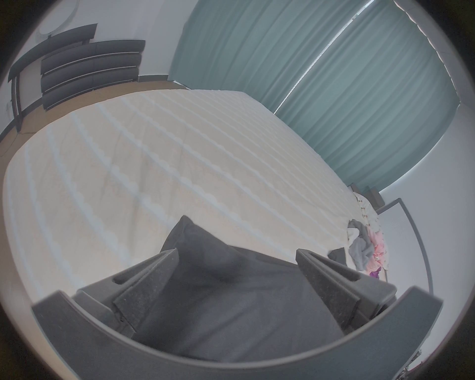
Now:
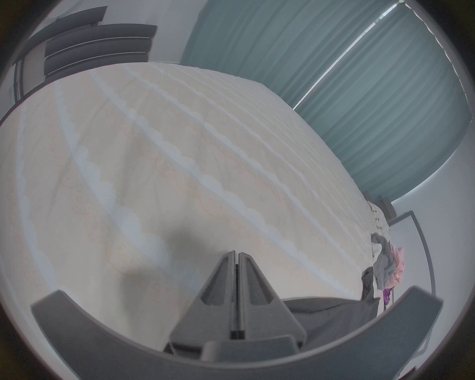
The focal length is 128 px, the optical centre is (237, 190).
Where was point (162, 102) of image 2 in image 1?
[156, 132]
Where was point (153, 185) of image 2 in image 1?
[156, 183]
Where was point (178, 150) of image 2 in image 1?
[167, 164]
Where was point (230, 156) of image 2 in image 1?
[198, 165]
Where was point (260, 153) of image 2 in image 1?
[221, 159]
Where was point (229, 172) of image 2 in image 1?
[197, 174]
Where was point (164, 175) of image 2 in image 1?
[161, 178]
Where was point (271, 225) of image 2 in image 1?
[221, 203]
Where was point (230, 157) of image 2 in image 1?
[198, 165]
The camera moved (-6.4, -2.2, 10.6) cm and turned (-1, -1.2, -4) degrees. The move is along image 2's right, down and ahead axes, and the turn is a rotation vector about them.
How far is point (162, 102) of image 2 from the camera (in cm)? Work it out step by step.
Same point in image 1: (156, 132)
Lens distortion: too large to triangulate
Depth ≈ 15.3 cm
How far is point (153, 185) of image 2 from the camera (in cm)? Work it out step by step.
Same point in image 1: (156, 183)
Lens distortion: too large to triangulate
Depth ≈ 9.6 cm
